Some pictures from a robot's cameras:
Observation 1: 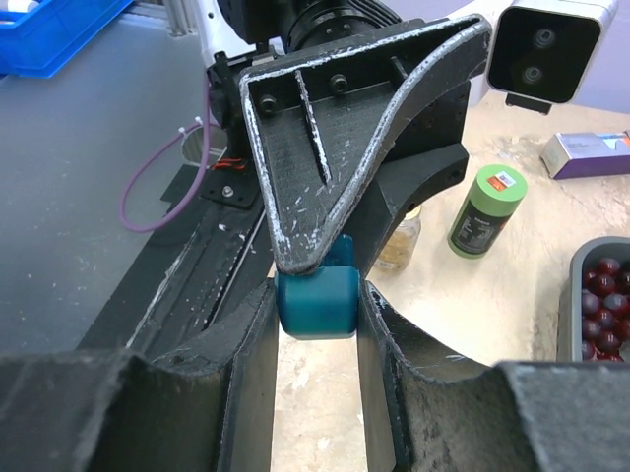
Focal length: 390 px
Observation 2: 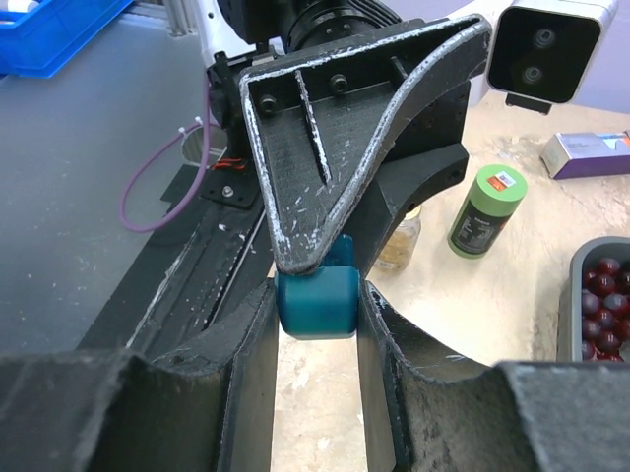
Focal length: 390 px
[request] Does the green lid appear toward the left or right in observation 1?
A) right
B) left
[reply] A)
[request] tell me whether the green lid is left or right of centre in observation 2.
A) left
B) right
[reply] B)
